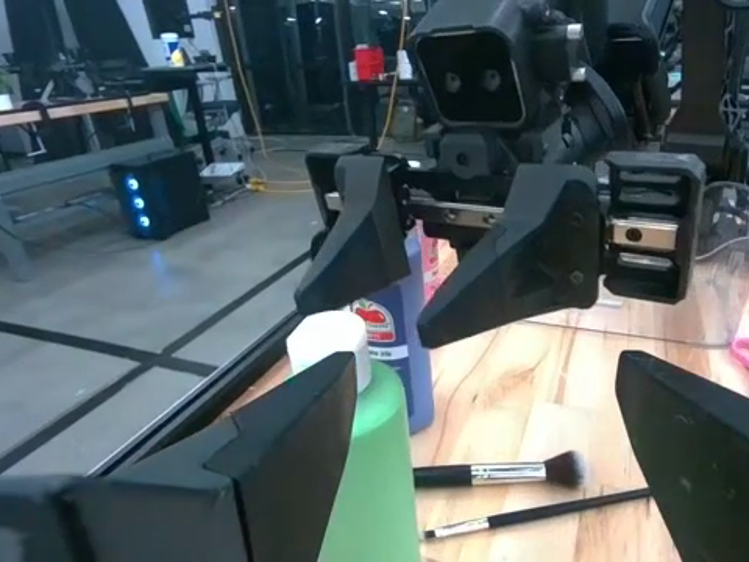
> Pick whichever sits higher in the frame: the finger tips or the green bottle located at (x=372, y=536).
In the frame, the finger tips appear higher than the green bottle located at (x=372, y=536).
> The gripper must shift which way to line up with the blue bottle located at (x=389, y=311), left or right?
Left, that's it.
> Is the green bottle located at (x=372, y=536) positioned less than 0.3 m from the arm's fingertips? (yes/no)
Yes.
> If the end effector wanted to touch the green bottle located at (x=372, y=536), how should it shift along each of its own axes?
The TCP reaches the green bottle located at (x=372, y=536) after a tool-frame translation of 0.039 m to the left, 0.094 m down and 0.045 m forward.
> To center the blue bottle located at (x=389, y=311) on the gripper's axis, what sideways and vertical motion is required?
The alignment correction needed for the blue bottle located at (x=389, y=311) in the gripper frame is 0.048 m to the left and 0.066 m down.
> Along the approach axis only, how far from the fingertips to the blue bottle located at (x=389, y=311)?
The blue bottle located at (x=389, y=311) is 0.191 m ahead.
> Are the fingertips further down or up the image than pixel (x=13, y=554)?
In the image, the fingertips appear further up.
